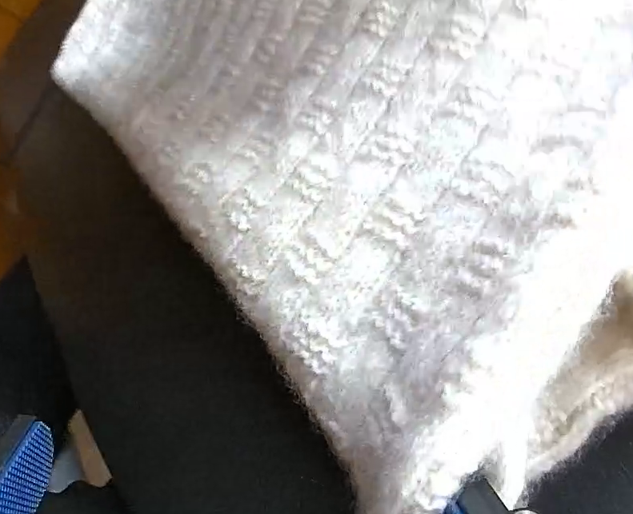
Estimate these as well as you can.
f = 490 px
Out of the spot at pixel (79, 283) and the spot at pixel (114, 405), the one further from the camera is the spot at pixel (79, 283).
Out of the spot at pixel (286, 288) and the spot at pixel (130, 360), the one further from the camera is the spot at pixel (130, 360).
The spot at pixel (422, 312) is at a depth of 111 mm.
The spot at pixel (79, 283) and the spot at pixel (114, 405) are 92 mm apart.
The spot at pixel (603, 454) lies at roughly 105 mm from the camera.
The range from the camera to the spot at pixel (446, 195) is 119 mm.
